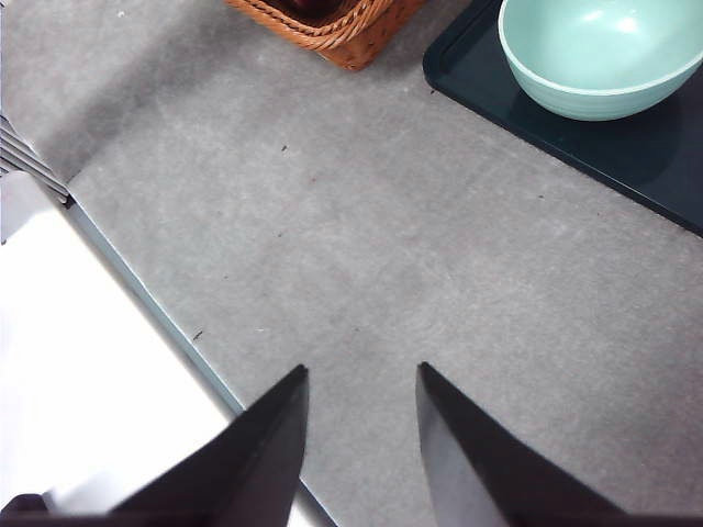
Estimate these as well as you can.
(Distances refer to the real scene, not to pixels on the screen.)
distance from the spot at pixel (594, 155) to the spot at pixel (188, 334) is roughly 29.6 centimetres
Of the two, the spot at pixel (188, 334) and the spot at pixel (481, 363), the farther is the spot at pixel (188, 334).
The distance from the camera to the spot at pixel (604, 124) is 31.7 centimetres.
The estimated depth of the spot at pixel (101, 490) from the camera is 32.5 centimetres.
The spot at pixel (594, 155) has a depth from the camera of 31.0 centimetres.
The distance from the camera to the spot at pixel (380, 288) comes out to 32.0 centimetres.
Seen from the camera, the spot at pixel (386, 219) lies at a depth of 33.8 centimetres.
